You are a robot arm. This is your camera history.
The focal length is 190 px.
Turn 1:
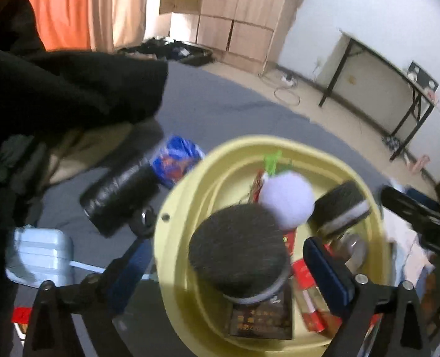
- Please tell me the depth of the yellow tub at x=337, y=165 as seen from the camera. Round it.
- Around 9 in.
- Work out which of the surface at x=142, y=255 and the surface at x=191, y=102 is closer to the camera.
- The surface at x=142, y=255.
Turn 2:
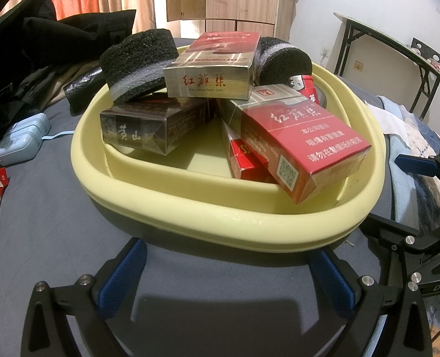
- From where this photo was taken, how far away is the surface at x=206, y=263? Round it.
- Around 4 in.
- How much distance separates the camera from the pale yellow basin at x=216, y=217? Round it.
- Around 3 in.
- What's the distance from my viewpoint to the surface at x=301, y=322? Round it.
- Around 3 in.
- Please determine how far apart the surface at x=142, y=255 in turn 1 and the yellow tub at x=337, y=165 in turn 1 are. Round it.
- Around 10 in.
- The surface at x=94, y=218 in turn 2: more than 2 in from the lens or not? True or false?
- True.
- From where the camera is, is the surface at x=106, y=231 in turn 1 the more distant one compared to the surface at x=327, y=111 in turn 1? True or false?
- False.
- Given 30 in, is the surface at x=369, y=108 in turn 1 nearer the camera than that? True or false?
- False.
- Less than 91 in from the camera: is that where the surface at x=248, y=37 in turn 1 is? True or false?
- True.
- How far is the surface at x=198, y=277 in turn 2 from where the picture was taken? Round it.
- Around 4 in.
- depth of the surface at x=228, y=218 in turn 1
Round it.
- Around 4 in.
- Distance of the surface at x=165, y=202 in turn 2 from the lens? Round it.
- Around 3 in.
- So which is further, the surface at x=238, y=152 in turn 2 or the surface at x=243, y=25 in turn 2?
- The surface at x=243, y=25 in turn 2.
